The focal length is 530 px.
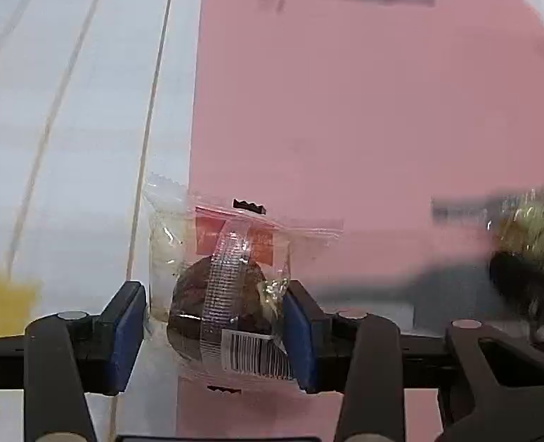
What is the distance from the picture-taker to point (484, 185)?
0.260 meters

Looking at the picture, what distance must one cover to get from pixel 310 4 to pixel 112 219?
223mm

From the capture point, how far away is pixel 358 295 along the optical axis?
0.210m

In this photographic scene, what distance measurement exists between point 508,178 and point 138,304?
21.6 cm

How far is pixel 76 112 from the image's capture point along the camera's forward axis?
0.250m

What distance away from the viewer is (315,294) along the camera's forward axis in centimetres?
20.8

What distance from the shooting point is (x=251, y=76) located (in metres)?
0.286

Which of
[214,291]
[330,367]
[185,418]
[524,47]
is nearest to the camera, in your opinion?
[330,367]

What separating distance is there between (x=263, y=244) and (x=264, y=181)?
3.69 inches

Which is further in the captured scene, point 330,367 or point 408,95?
point 408,95

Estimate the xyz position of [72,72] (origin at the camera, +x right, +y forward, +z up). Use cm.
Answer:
(-11.1, 26.8, 8.2)

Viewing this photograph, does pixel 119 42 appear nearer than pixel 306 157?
No

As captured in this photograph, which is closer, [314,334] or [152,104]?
[314,334]

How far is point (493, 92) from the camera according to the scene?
31.4 centimetres

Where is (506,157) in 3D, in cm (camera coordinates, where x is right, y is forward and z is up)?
(13.4, 27.7, 3.3)

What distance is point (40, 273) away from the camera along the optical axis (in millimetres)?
194

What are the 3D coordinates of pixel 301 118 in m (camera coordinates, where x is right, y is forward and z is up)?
(0.016, 0.270, 0.053)

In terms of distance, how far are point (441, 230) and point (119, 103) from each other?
6.79 inches

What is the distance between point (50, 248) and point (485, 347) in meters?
0.169

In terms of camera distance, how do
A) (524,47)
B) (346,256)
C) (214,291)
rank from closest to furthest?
(214,291) → (346,256) → (524,47)

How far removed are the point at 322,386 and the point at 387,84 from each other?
0.232 meters

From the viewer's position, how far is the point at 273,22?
1.063 feet

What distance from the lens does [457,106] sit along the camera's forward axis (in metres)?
0.298
